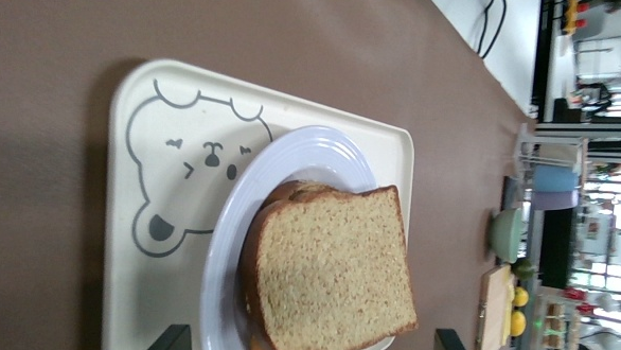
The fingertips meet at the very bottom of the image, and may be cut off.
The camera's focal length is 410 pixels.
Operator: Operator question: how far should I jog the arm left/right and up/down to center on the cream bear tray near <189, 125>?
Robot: Left by 0.082 m; up by 0.096 m.
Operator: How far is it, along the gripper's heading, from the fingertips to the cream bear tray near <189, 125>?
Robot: ~0.096 m.
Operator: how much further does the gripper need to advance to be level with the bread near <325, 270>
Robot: ~0.109 m.
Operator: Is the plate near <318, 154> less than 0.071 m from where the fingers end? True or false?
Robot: False.
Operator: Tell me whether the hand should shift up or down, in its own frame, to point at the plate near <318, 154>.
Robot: Up.
